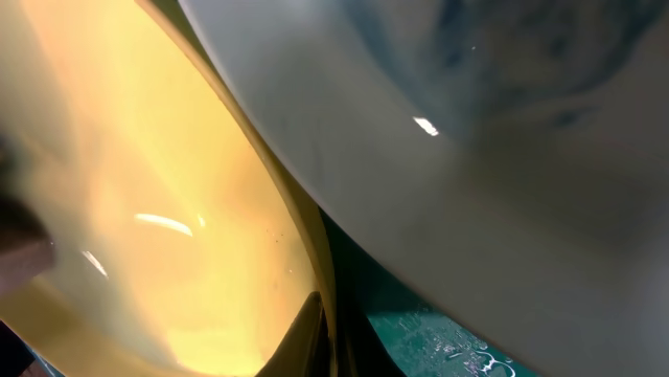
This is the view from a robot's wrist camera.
Prompt: What distance is there between point (316, 169) and point (507, 252), in meters?
Response: 0.043 metres

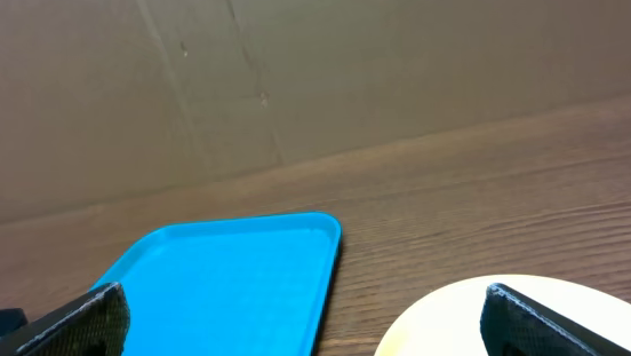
Prompt: What distance is there between point (208, 161) and point (138, 153), in meters?
Response: 0.137 metres

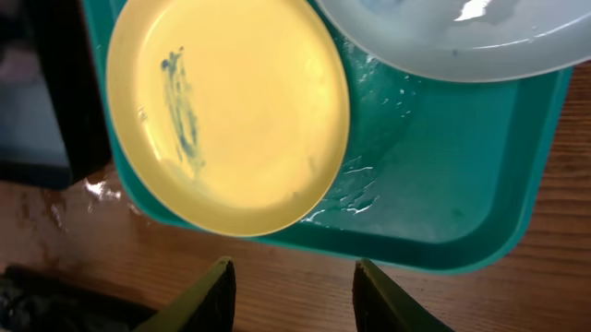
Prompt: What distance is there between point (343, 257) and point (98, 66), in meters?
Response: 0.242 metres

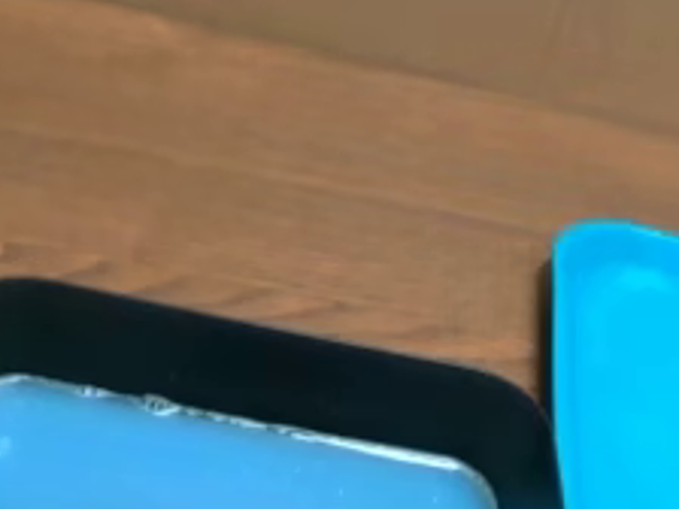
Prompt: What distance is there between point (616, 465) and point (174, 168), in meters?
Response: 0.238 metres

